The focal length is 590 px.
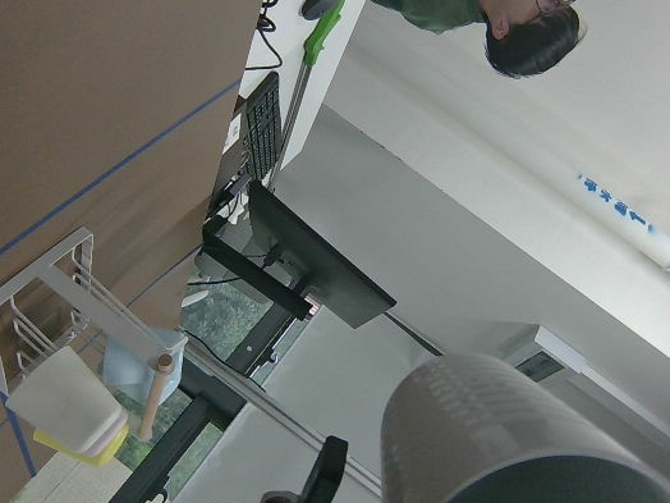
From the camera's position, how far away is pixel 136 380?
27.44 inches

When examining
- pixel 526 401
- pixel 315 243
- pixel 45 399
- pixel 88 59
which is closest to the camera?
pixel 526 401

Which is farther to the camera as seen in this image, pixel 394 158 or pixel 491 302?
pixel 491 302

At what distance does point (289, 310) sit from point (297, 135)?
1.966 feet

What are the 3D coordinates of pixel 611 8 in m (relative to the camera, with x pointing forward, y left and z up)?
(2.232, -1.062, 0.933)

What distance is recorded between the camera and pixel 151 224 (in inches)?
31.95

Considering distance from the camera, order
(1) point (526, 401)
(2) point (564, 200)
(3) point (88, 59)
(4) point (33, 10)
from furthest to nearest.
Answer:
(2) point (564, 200) > (3) point (88, 59) > (4) point (33, 10) > (1) point (526, 401)

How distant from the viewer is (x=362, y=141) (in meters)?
2.405

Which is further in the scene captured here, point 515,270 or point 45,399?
point 515,270

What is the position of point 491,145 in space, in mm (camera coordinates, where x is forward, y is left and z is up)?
(2528, -672, 456)

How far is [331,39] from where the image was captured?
1325 millimetres

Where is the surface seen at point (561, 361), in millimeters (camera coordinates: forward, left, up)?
(2523, -966, -468)

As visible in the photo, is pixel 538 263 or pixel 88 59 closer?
pixel 88 59

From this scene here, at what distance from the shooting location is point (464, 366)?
21.4cm

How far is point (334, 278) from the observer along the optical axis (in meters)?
1.083

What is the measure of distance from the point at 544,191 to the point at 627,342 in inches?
27.45

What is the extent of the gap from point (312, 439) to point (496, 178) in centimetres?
153.1

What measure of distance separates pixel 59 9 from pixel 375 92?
7.168ft

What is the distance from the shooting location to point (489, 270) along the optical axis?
2.507 meters

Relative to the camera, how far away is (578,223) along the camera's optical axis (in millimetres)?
2488

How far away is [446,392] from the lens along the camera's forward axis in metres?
0.198

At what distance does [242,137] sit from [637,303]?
197.3 centimetres

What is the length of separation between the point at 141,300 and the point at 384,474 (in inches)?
34.08
